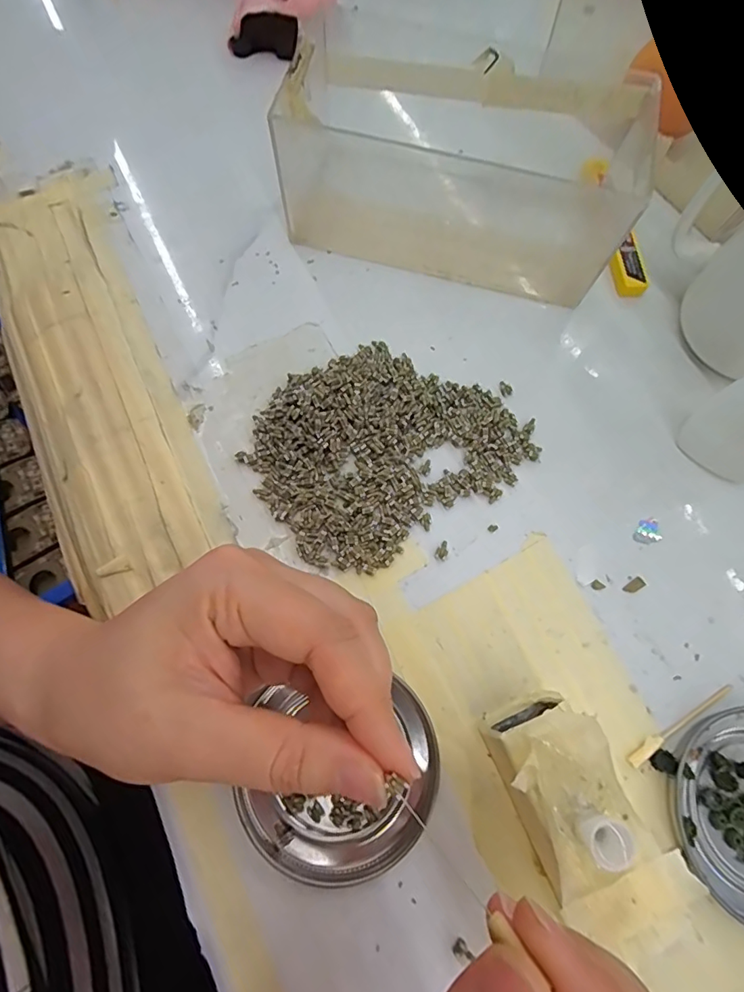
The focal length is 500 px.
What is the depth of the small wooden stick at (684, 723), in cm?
21.4
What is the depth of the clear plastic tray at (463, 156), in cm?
27.6
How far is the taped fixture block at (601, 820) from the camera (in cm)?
18.2
